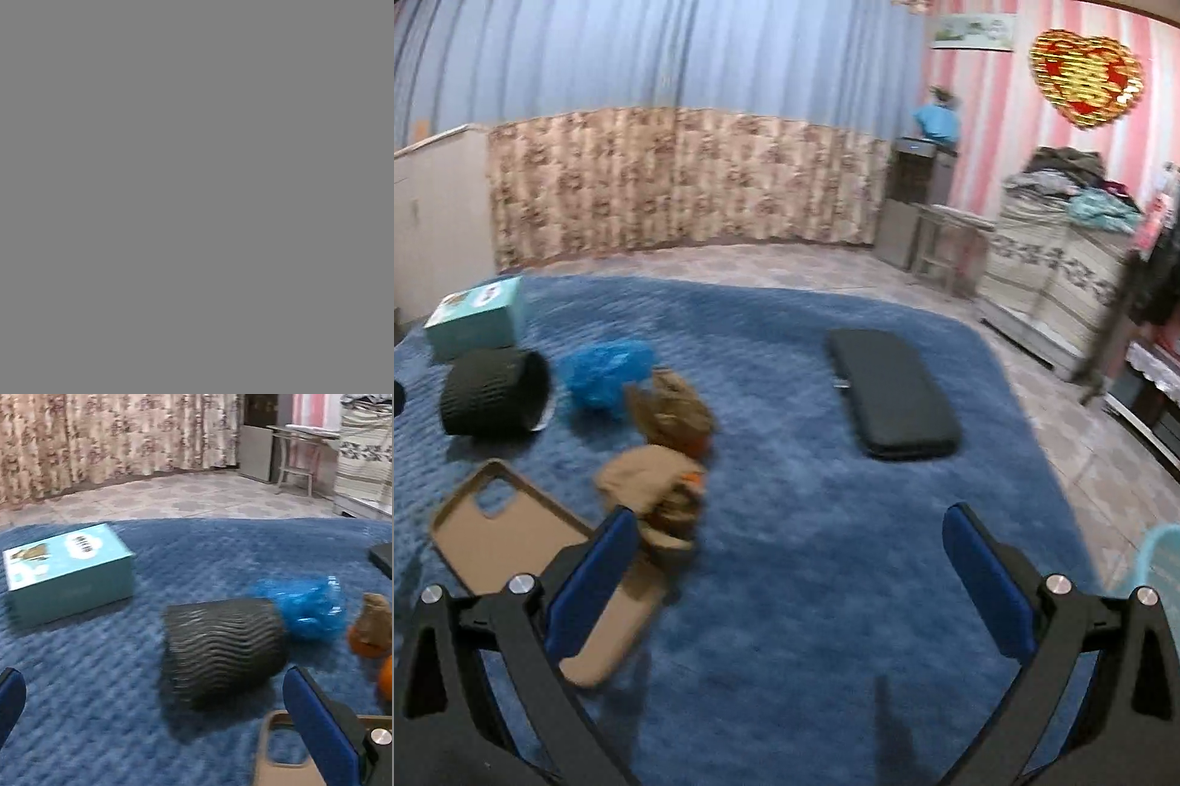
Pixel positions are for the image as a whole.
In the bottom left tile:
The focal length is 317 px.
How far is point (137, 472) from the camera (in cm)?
254.2
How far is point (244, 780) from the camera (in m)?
0.149
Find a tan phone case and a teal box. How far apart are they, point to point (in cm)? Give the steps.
Tan phone case: at (301, 784), depth: about 13.8 cm
Teal box: at (66, 579), depth: about 25.3 cm
Offset in the image plane: about 19.5 cm
Depth offset = 25.3 - 13.8 = 11.5 cm
Straight-line distance = sqrt(offset in the image plane^2 + depth offset^2) = sqrt(19.5^2 + 11.5^2) = 22.6 cm
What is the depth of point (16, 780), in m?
0.146
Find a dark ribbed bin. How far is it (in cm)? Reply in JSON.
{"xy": [224, 656], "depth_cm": 18.0}
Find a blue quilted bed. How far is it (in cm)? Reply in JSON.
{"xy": [101, 768], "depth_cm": 16.0}
